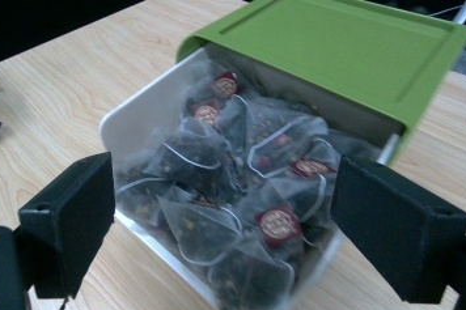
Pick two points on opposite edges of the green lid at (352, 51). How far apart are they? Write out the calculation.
Actual span ≈ 13.6 cm
Opposite edges: (229, 14), (441, 78)
Span in the image = √((441 − 229)² + (78 − 14)²) = 221 px
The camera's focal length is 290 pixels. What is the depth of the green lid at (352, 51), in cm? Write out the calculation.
Distance = focal length × actual span ÷ span in the image = 290 × 13.6 ÷ 221 = 17.8 cm
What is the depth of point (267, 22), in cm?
20.8
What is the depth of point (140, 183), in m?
0.18
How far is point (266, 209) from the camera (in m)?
0.16
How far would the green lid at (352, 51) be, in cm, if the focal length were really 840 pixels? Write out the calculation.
Distance = focal length × actual span ÷ span in the image = 840 × 13.6 ÷ 221 = 51.7 cm
